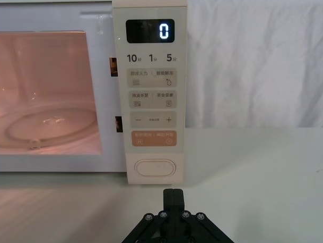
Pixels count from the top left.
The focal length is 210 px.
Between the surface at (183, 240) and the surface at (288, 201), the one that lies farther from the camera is the surface at (288, 201).
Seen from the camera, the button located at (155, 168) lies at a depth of 29.0 centimetres.
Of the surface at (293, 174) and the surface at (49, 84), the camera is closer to the surface at (293, 174).
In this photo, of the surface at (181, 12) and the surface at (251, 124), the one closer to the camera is the surface at (181, 12).
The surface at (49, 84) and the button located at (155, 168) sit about 42.0 centimetres from each other.
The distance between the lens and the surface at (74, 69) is 53.2 centimetres.
